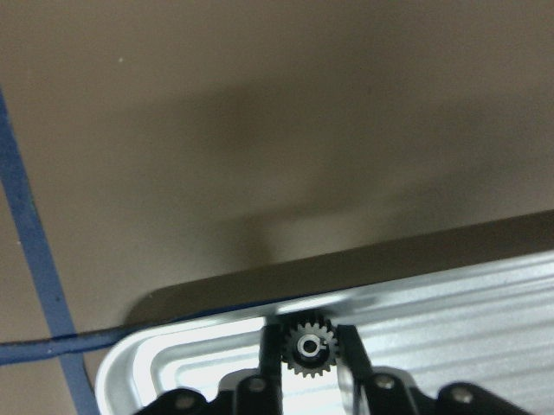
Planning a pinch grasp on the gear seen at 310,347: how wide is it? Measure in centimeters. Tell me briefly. Looks like 1.8 centimeters.
